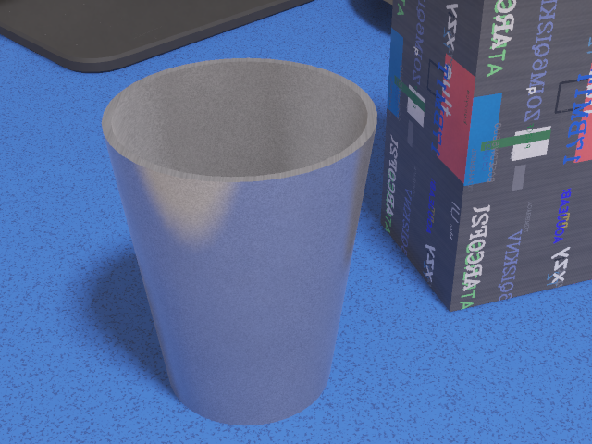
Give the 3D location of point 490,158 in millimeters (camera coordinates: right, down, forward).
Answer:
(72, -23, 352)

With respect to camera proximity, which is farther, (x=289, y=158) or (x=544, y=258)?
(x=544, y=258)

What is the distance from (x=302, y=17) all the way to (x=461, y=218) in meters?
0.340

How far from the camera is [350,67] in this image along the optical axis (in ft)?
1.943

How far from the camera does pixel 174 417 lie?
338mm

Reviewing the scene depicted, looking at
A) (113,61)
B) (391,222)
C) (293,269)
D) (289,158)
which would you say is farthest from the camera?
(113,61)

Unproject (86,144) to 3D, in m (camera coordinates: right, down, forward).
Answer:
(-0.112, -0.041, 0.509)

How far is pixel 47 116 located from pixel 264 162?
0.751 feet

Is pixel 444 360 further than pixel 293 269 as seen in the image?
Yes

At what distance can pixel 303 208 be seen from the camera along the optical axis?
0.278 metres

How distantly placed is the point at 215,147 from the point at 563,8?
0.431 feet

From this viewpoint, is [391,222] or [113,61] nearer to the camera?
[391,222]

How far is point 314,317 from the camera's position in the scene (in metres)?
0.312

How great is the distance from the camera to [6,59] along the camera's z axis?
60.4 cm

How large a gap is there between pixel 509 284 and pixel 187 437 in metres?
0.147

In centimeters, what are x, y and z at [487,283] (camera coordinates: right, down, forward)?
(7.8, 2.5, 38.5)

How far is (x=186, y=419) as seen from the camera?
1.105 ft

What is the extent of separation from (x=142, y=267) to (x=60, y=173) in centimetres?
19.0

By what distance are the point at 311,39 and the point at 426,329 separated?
30.5 centimetres

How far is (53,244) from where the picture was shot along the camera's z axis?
0.429 meters

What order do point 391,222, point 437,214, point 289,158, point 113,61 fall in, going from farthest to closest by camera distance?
1. point 113,61
2. point 391,222
3. point 437,214
4. point 289,158

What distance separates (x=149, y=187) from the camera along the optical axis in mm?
277

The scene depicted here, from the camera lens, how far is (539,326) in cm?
38.0
